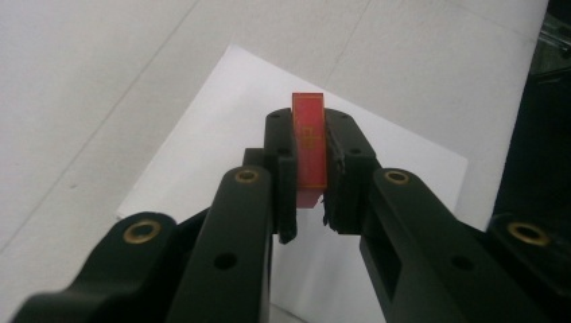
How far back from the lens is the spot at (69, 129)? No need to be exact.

The spot at (69, 129) lies at roughly 6 in from the camera.

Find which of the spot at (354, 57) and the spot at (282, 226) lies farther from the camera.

Ranking the spot at (354, 57) and the spot at (282, 226) by depth, the farther comes out as the spot at (354, 57).

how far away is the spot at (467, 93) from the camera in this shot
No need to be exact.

The spot at (467, 93) is at a depth of 7 in.

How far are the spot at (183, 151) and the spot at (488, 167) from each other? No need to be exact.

The segment joining the spot at (183, 151) and the spot at (488, 167) has a length of 6 in.

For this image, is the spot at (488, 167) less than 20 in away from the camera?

Yes

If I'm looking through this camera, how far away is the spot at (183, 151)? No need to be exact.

From the look of it, the spot at (183, 151) is 6 in from the camera.

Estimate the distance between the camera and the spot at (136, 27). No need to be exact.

Looking through the camera, the spot at (136, 27) is about 7 in away.

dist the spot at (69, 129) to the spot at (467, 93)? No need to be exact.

The spot at (467, 93) lies at a distance from the spot at (69, 129) of about 9 in.

